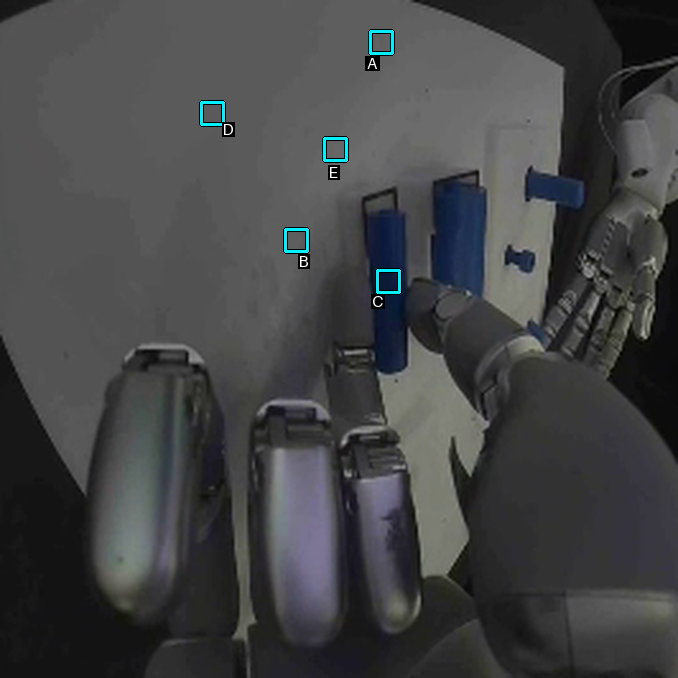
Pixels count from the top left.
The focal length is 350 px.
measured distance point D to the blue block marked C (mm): 80
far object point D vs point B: point B
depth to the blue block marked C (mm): 135
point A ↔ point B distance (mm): 78
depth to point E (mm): 128
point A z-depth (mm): 128
